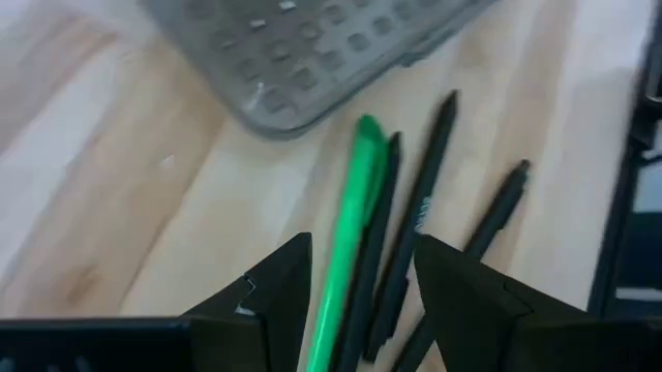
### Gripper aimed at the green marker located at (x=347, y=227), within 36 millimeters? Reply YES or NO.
YES

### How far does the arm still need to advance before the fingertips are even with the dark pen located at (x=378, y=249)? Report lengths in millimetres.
Around 46 millimeters to go.

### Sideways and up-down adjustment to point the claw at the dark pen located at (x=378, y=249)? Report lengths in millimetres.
Jog 11 millimeters to the right and 27 millimeters down.

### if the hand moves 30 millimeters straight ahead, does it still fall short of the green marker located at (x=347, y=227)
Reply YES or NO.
YES

